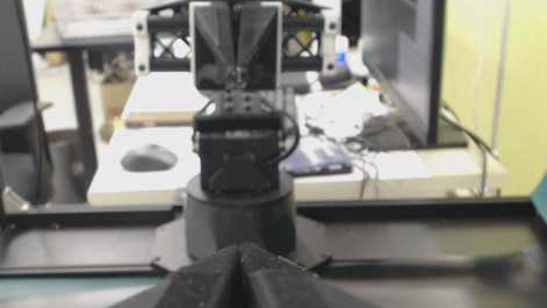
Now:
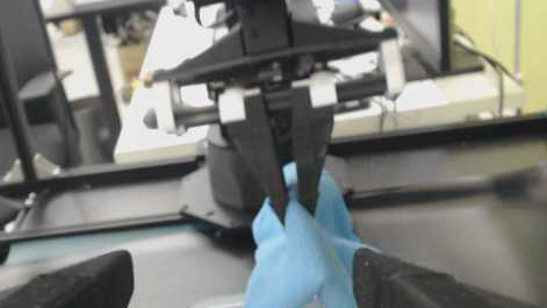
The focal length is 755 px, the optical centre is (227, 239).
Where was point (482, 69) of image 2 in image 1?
[466, 145]
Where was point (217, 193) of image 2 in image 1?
[191, 247]
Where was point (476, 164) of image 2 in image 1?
[458, 243]
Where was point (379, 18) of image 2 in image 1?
[366, 84]
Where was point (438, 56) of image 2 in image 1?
[425, 128]
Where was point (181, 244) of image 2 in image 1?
hidden
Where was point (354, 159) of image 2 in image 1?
[335, 226]
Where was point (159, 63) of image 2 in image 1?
[143, 105]
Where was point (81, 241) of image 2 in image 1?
[44, 284]
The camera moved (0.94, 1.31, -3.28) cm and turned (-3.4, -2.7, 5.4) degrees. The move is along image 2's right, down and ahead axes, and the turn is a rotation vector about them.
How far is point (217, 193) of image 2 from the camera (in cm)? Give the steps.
Same point in image 1: (191, 247)
Lens distortion: small
Corrected for the turn = (191, 247) rotated by (3.4, 2.7, -5.4) degrees = (225, 204)
Shift in y = 204 - 193 = 11 px
Pixels from centre = 204 - 239 = -35 px
Depth = (focal length * move down - pixels from centre * move ahead) / shift = (755 * 1.31 - (-35) * (-3.28)) / 11 = (989.05 - 114.8) / 11 = 874.25 / 11 = 79.5 cm
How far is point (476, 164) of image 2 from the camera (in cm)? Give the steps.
Same point in image 1: (458, 243)
Lens distortion: small
Corrected for the turn = (458, 243) rotated by (3.4, 2.7, -5.4) degrees = (495, 174)
Shift in x = 495 - 476 = 19 px
Pixels from centre = 495 - 227 = 268 px
Depth = (focal length * move right - pixels from centre * move ahead) / shift = (755 * 0.94 - 268 * (-3.28)) / 19 = (709.7 - (-879.04)) / 19 = 1588.74 / 19 = 83.6 cm
